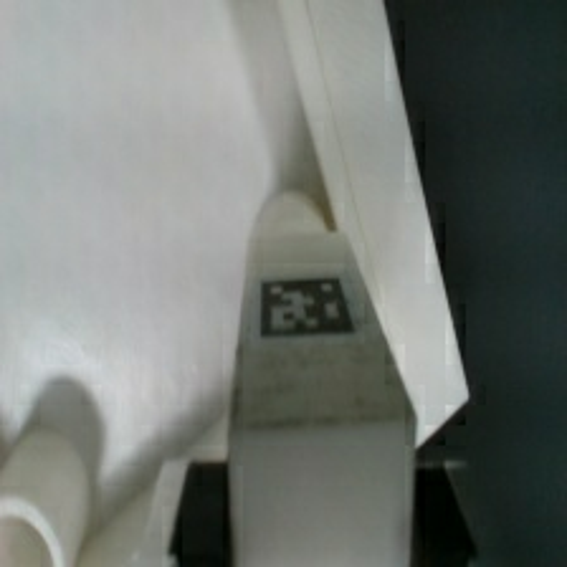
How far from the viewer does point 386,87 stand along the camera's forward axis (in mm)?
120

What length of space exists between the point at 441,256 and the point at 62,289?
0.149 m

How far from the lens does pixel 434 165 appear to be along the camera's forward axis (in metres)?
0.156

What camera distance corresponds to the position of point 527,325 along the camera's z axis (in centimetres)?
17.2

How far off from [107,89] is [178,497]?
0.098m

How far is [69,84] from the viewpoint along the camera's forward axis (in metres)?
0.139

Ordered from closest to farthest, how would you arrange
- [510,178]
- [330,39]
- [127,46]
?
[330,39], [127,46], [510,178]

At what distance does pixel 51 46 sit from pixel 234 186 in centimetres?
6.6

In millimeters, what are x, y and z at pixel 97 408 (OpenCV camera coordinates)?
(-76, 29, 161)

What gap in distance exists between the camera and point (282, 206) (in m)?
0.145

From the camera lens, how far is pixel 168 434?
165 mm

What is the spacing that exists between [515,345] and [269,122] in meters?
0.119

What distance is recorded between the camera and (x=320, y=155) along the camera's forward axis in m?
0.125

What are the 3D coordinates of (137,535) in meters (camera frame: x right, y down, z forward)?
(-0.056, 0.054, 0.151)

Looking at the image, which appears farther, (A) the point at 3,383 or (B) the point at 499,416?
(B) the point at 499,416

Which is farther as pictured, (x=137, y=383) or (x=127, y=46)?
(x=137, y=383)

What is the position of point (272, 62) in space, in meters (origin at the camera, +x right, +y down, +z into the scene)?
(-0.006, -0.044, 0.143)

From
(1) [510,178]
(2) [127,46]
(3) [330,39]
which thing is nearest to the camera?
(3) [330,39]

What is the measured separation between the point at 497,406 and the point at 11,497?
19.4 cm

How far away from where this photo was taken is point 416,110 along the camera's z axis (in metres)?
0.152

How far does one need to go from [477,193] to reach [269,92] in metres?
0.086

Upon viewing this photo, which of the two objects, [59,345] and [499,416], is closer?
[59,345]

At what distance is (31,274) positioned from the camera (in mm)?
150
